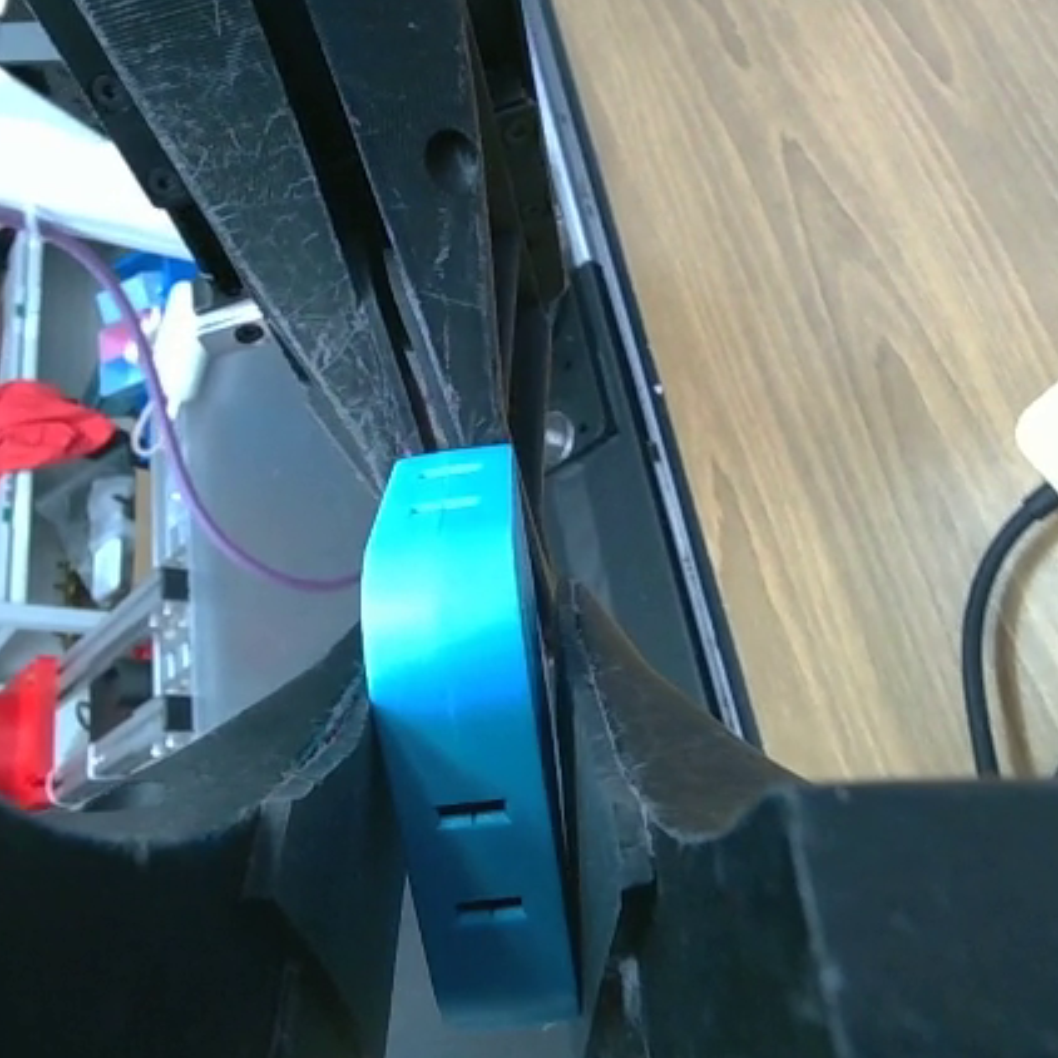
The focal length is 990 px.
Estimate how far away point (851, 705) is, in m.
0.385
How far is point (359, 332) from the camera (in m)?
0.152
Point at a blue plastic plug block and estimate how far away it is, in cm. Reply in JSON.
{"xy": [447, 582], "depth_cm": 10.4}
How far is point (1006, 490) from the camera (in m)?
0.355
